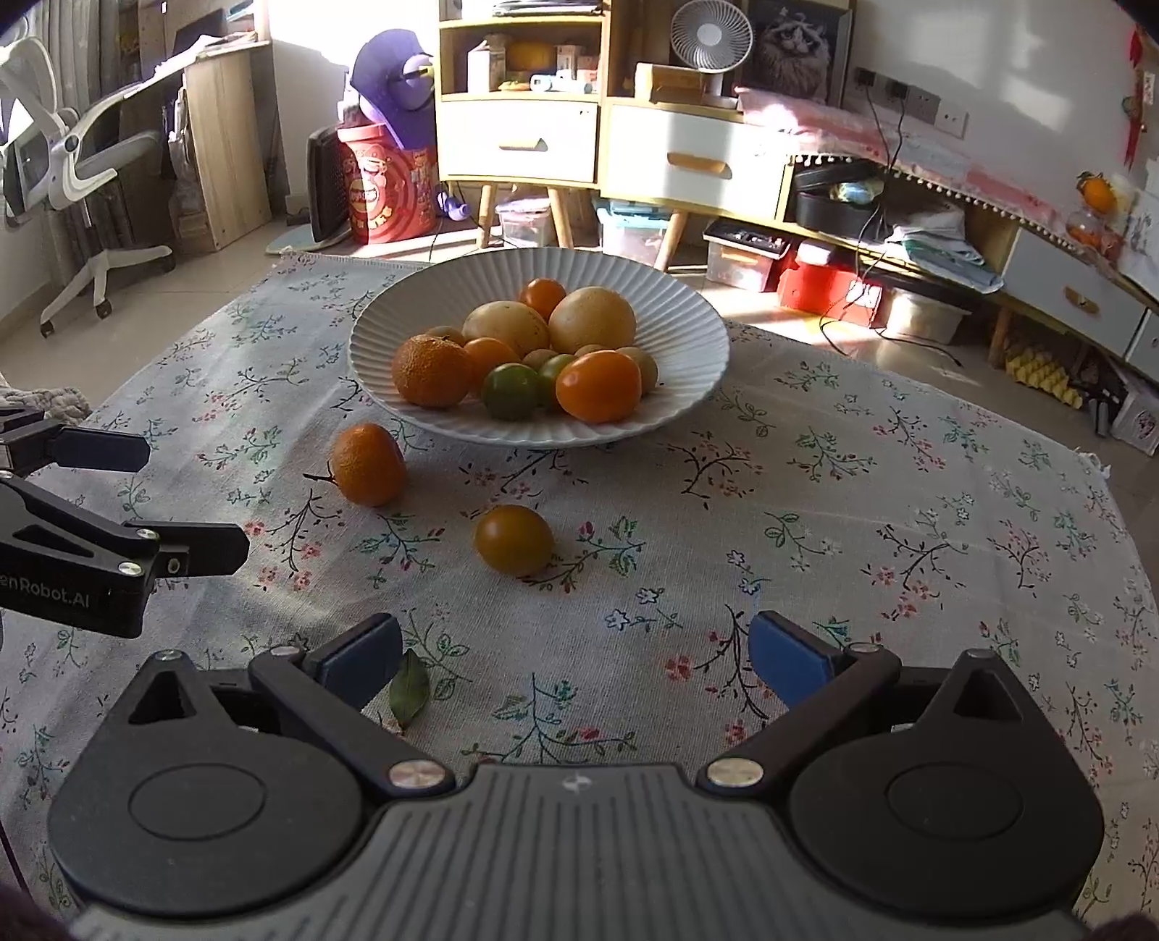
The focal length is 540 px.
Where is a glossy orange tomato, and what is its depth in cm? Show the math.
Location: (601, 386)
Opposite edges: (555, 392), (641, 382)
Apparent size = sqrt((641 - 555)^2 + (392 - 382)^2) = 87 px
Real size ≈ 3.7 cm
Depth = focal length * real size / apparent size = 540 * 3.7 / 87 = 23.0 cm
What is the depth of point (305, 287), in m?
0.391
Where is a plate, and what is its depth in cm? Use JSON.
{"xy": [681, 331], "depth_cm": 30.1}
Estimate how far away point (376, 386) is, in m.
0.240
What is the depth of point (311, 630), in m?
0.191
